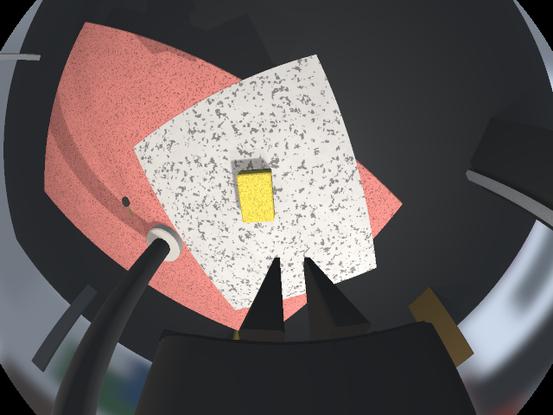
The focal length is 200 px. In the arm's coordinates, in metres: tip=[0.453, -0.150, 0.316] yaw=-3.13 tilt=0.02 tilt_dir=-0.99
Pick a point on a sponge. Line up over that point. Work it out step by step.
Sponge: pixel (256, 195)
Spot straight below the gripper: (281, 166)
Offset right in the image ≈ -0.042 m
Offset up in the image ≈ -0.044 m
Image right, in the arm's axes = (cos(yaw), sin(yaw)) = (cos(-3.13), sin(-3.13)) = (-1.000, -0.012)
Image up, in the arm's axes = (-sin(yaw), cos(yaw)) = (0.012, -1.000)
Move = offset right × image right + offset up × image up = -0.042 × (-1.000, -0.012) + (-0.044) × (0.012, -1.000) = (0.041, 0.045) m
Target = tip + move = (0.453, -0.150) + (0.041, 0.045) = (0.494, -0.105) m
Length of the move = √(0.041² + 0.045²) = 0.061 m
Lined up to begin with (within 0.02 m)? 0.061 ≥ 0.02, so no
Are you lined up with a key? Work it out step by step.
Key: pixel (126, 204)
Spot straight below the gripper: (281, 166)
Offset right in the image ≈ -0.356 m
Offset up in the image ≈ -0.080 m
Image right, in the arm's axes = (cos(yaw), sin(yaw)) = (cos(-3.13), sin(-3.13)) = (-1.000, -0.012)
Image up, in the arm's axes = (-sin(yaw), cos(yaw)) = (0.012, -1.000)
Move = offset right × image right + offset up × image up = -0.356 × (-1.000, -0.012) + (-0.080) × (0.012, -1.000) = (0.355, 0.084) m
Target = tip + move = (0.453, -0.150) + (0.355, 0.084) = (0.808, -0.066) m
Length of the move = √(0.355² + 0.084²) = 0.365 m
Lined up (within 0.02 m)? 0.365 ≥ 0.02, so no
